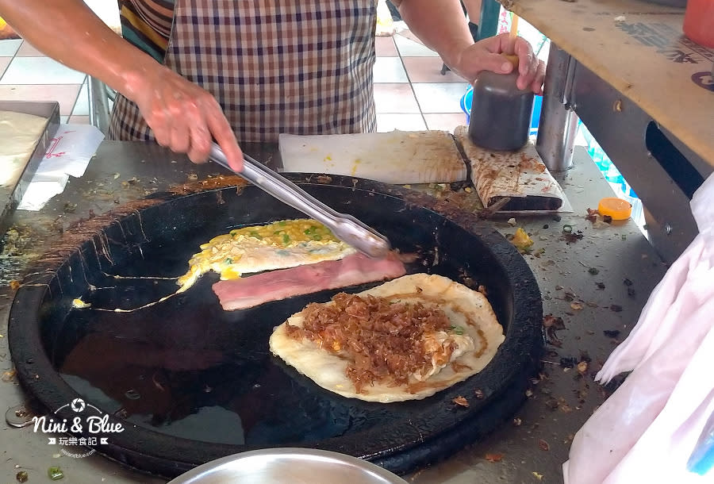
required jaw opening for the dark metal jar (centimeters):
7.9
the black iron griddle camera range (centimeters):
108.2
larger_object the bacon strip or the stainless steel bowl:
bacon strip
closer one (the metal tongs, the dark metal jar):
metal tongs
